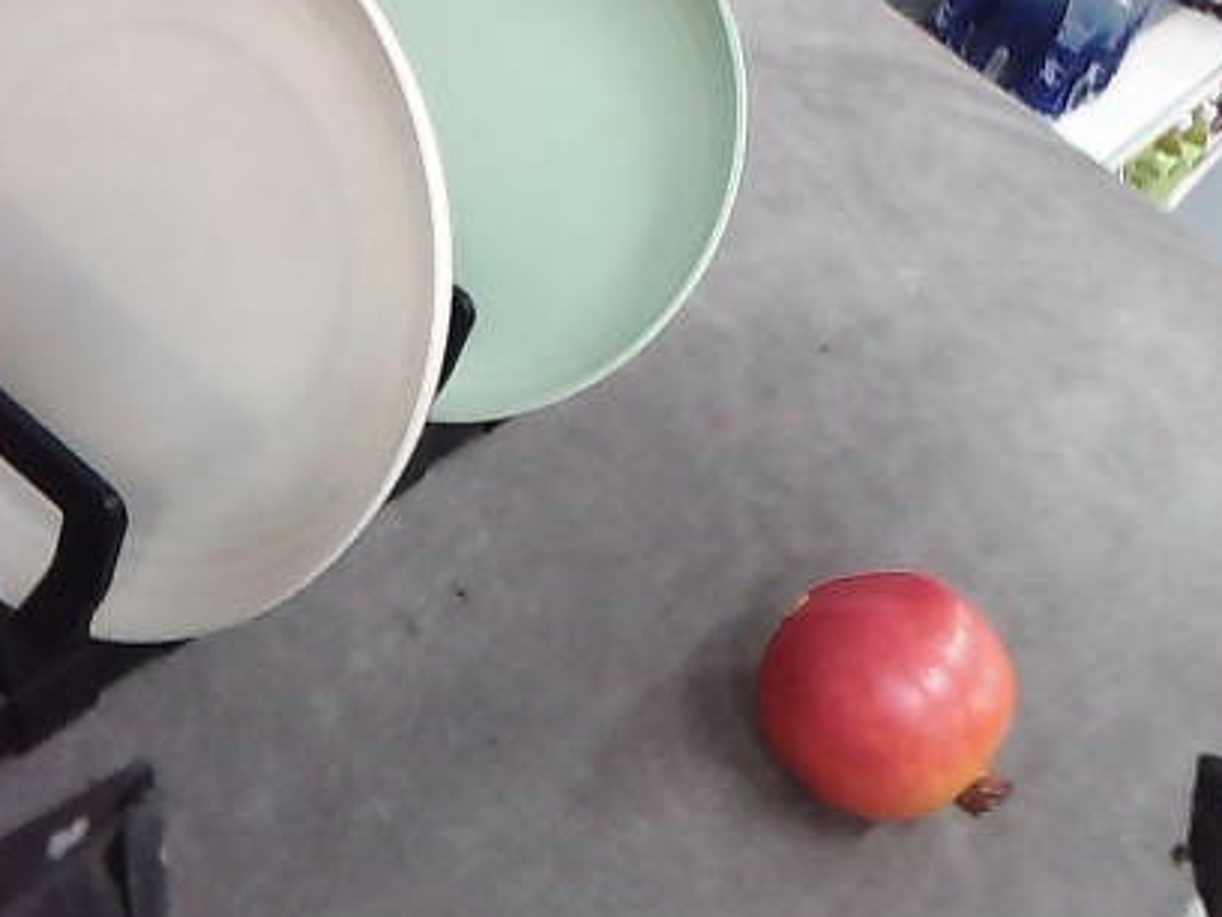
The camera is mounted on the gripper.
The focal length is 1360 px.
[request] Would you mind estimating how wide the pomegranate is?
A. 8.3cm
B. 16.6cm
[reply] A.
